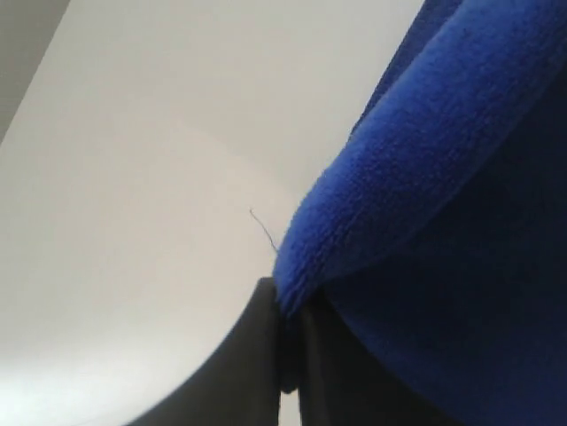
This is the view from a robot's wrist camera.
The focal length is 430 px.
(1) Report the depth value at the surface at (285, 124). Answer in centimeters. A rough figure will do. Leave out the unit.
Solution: 27
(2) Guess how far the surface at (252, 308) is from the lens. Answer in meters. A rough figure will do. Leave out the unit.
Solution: 0.10
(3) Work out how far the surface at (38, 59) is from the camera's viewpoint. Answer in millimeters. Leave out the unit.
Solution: 474
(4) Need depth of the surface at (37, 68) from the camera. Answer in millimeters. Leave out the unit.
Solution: 465
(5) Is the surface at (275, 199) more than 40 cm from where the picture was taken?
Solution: No
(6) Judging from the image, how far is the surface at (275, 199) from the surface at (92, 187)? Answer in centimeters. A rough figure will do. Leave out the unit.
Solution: 19
